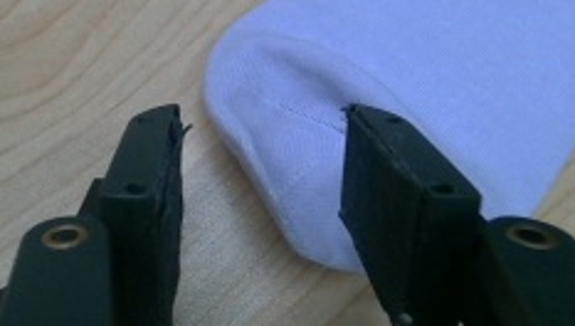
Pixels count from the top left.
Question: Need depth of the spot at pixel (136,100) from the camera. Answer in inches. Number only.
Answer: 5.0

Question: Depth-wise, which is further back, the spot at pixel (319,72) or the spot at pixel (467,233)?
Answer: spot at pixel (319,72)

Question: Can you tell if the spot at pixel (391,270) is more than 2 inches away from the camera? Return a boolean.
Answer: True

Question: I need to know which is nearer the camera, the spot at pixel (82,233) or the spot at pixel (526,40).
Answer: spot at pixel (82,233)

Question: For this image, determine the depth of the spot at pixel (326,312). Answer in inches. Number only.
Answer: 4.6

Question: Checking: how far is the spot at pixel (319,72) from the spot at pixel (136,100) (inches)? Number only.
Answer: 1.8

